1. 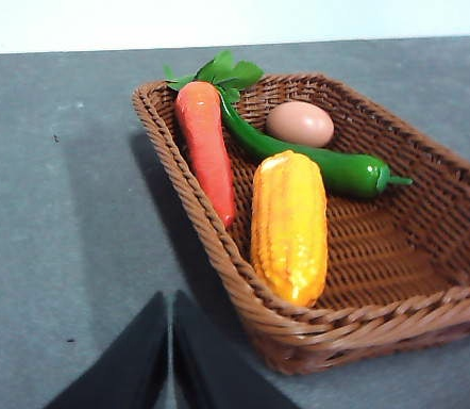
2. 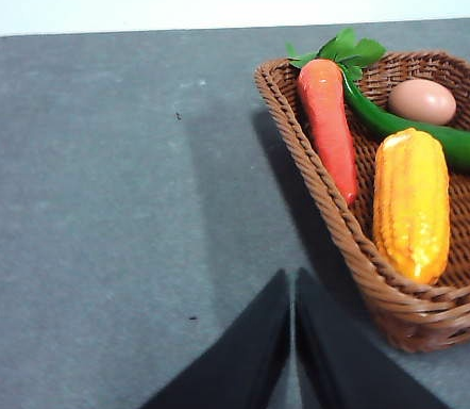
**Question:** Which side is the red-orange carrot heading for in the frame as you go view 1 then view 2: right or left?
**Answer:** right

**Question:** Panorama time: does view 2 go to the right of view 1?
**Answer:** no

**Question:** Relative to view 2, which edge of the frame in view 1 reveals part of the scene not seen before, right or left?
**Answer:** right

